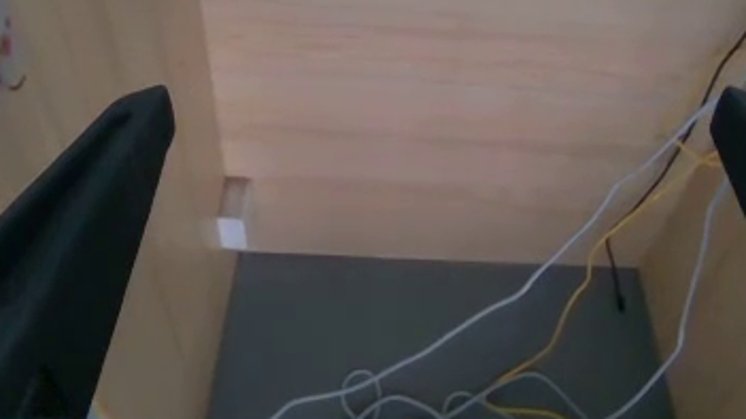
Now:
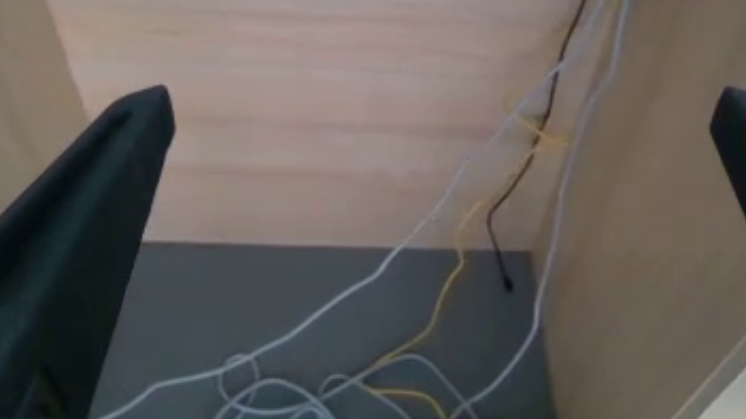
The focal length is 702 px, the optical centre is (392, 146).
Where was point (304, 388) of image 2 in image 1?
[429, 405]
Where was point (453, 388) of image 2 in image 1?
[577, 408]
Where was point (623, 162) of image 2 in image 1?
out of view
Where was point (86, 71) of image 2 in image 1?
[228, 83]
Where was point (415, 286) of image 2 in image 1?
[530, 302]
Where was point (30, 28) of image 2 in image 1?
[195, 43]
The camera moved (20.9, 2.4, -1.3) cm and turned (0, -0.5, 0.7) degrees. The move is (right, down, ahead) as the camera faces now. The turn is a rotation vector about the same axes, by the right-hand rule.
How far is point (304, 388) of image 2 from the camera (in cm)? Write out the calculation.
Same point in image 1: (429, 405)
Lens distortion: small
Without the rotation = (429, 405) rotated by (0, 0.5, -0.7) degrees = (438, 405)
Shift in x = 438 - 304 = 134 px
Pixels from centre = 438 - 392 = 46 px
Depth = (focal length × move right - pixels from centre × move ahead) / shift = (702 × 20.9 - 46 × (-1.3)) / 134 = (14671.8 - (-59.8)) / 134 = 14731.6 / 134 = 109.9 cm
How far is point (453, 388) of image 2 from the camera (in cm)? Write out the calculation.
Same point in image 1: (577, 408)
Lens distortion: small
Without the rotation = (577, 408) rotated by (0, 0.5, -0.7) degrees = (587, 406)
Shift in x = 587 - 453 = 134 px
Pixels from centre = 587 - 392 = 195 px
Depth = (focal length × move right - pixels from centre × move ahead) / shift = (702 × 20.9 - 195 × (-1.3)) / 134 = (14671.8 - (-253.5)) / 134 = 14925.3 / 134 = 111.4 cm
